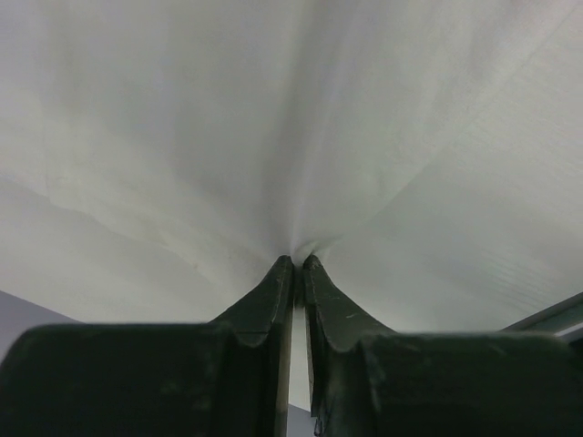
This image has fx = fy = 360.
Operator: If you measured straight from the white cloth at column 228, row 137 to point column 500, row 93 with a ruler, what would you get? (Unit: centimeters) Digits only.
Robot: 9.4
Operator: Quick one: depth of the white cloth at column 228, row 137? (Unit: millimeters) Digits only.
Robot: 138
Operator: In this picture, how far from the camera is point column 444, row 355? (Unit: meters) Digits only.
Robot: 0.032
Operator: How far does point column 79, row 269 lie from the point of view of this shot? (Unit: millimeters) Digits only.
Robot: 244
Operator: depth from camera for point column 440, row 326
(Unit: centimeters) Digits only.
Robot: 19.6
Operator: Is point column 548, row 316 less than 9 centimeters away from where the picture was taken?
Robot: No.
